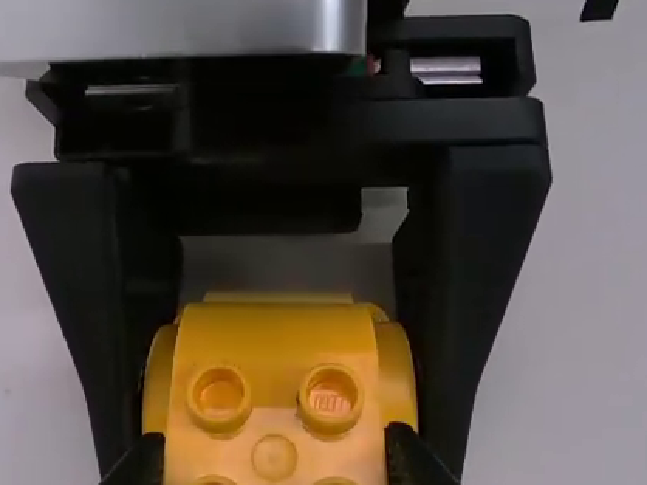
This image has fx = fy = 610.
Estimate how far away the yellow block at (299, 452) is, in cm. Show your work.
Physical size: about 3.2 cm
Edge pixels: (166, 452), (384, 452)
Size in the image = 384 - 166 = 218 px
Depth = focal length * physical size / size in the image = 610 * 3.2 / 218 = 9.0 cm
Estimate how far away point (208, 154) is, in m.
0.110
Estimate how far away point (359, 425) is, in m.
0.089
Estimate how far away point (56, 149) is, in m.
0.111
